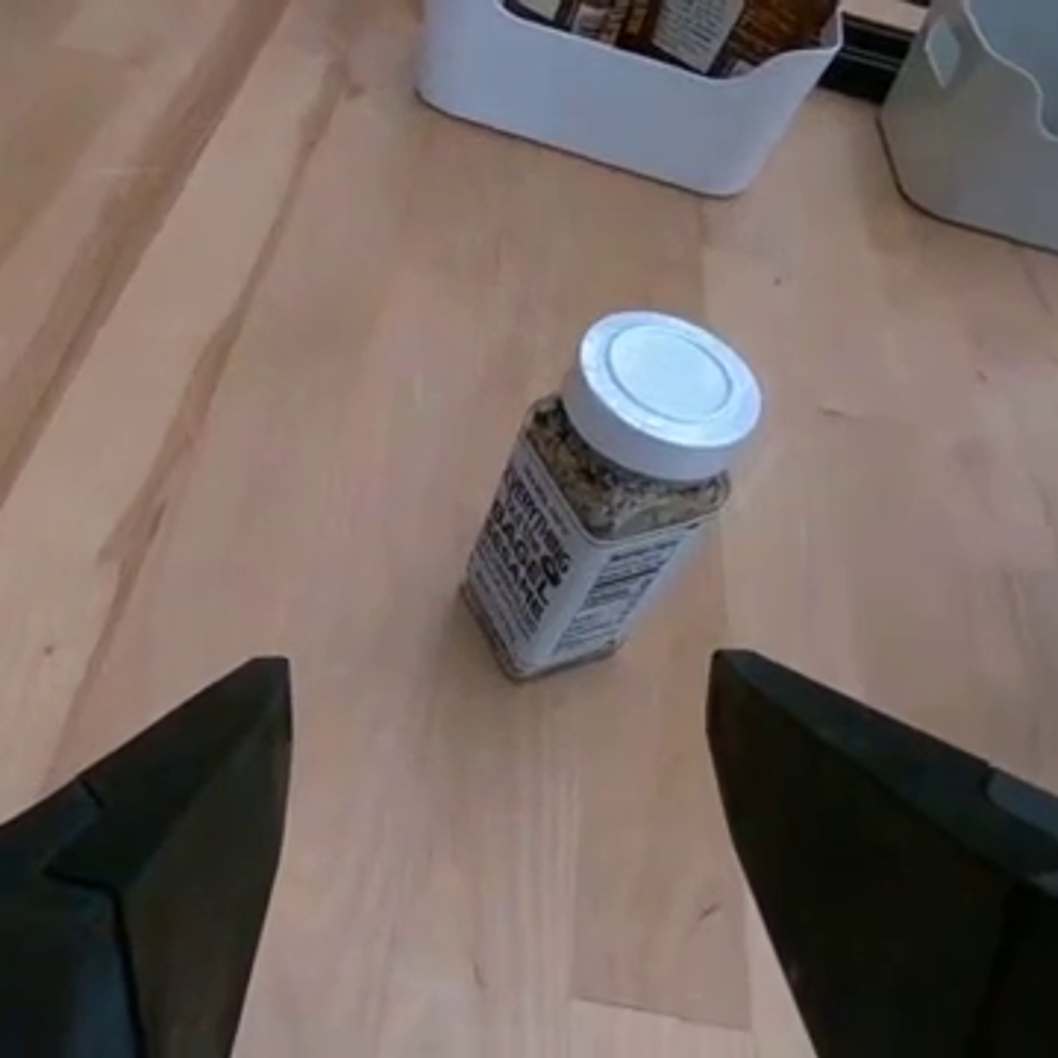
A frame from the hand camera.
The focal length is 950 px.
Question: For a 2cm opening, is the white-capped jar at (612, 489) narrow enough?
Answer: no

